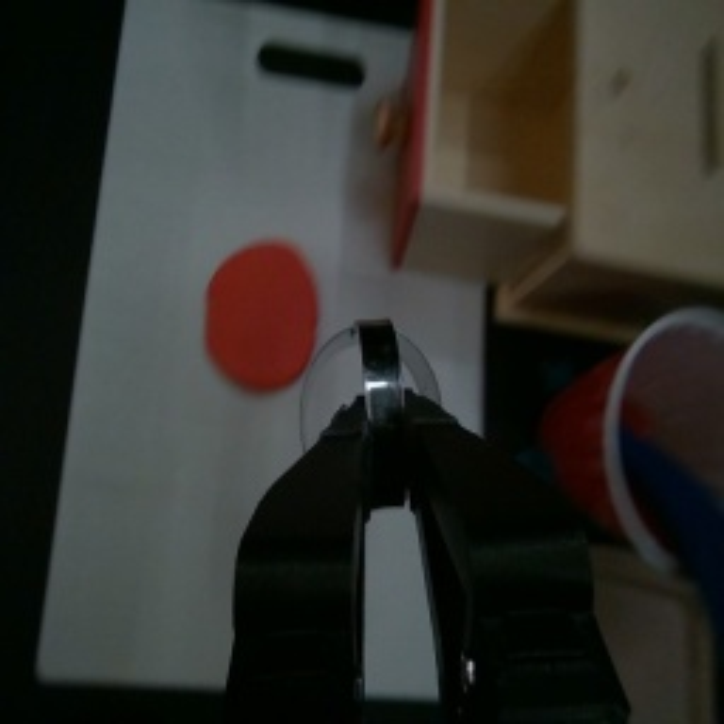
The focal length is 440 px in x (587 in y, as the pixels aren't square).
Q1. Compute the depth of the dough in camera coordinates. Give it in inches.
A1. 11.3 in

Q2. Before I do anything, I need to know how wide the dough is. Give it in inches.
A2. 2.7 in

